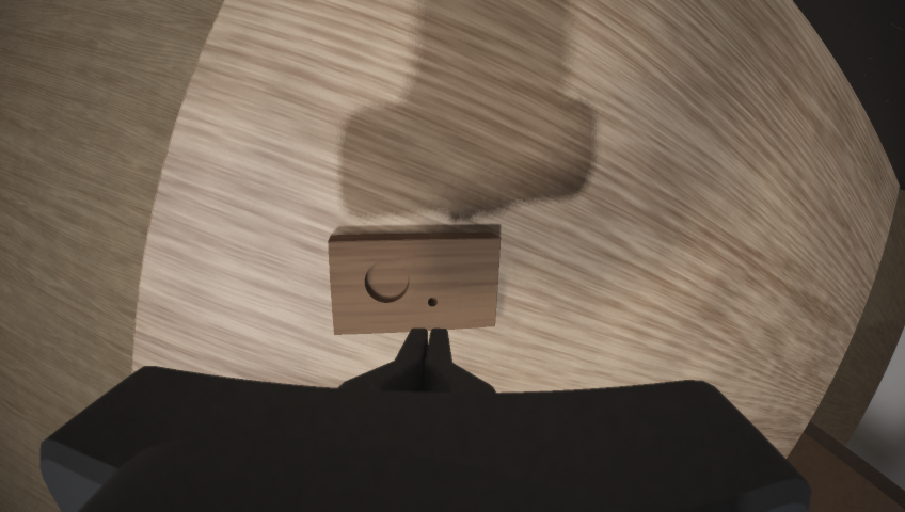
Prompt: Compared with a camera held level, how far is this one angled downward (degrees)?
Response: roughly 71 deg

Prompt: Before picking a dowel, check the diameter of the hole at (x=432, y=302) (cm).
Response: roughly 0.5 centimeters

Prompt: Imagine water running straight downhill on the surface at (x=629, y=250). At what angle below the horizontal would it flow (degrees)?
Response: roughly 0 deg

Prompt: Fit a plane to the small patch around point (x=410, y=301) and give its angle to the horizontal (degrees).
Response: roughly 0 deg

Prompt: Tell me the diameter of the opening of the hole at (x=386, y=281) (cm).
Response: roughly 2.2 centimeters

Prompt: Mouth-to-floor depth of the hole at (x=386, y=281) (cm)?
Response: roughly 0.5 centimeters

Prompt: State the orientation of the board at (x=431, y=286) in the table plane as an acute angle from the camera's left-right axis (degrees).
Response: roughly 2 deg

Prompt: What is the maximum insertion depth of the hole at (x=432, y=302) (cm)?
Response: roughly 0.6 centimeters

